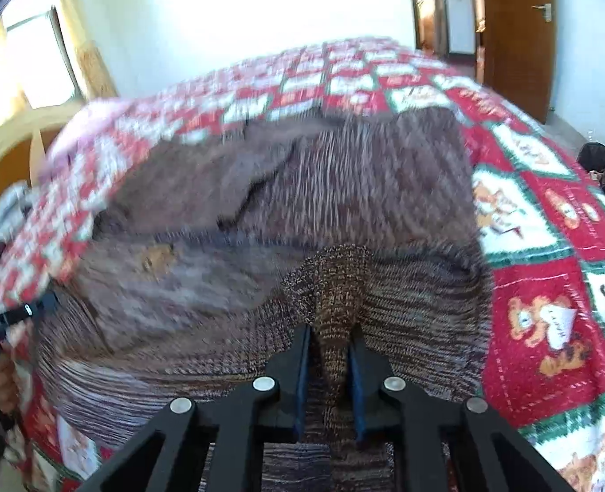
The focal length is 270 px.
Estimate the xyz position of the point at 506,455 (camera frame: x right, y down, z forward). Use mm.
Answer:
(51, 53, 38)

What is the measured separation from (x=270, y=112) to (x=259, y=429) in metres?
0.430

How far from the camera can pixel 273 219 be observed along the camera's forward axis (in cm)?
19.4

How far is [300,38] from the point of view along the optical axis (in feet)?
5.628

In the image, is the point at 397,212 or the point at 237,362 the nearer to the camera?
the point at 237,362

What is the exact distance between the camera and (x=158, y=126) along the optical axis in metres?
0.587

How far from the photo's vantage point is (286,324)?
0.469ft

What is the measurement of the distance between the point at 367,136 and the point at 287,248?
0.457 ft

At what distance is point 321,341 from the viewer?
0.363 feet

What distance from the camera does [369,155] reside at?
21.4 cm

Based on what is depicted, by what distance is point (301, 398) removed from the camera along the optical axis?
7.1 cm

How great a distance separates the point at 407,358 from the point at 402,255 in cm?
5.7

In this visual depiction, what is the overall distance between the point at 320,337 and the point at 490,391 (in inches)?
3.58

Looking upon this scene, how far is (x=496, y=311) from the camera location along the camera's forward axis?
0.387ft

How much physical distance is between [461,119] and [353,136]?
140 mm

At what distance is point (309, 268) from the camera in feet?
0.526

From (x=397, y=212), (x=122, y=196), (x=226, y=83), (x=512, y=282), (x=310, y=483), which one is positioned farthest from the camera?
(x=226, y=83)

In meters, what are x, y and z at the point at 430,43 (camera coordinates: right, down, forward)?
(1.675, -2.858, 2.704)

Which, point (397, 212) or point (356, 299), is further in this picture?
point (397, 212)

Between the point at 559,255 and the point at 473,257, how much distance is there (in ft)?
0.252

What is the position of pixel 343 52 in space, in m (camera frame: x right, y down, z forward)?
(0.110, -0.594, 0.673)

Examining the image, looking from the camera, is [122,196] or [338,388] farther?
[122,196]

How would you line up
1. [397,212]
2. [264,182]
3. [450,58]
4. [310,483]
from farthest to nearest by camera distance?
[450,58]
[264,182]
[397,212]
[310,483]
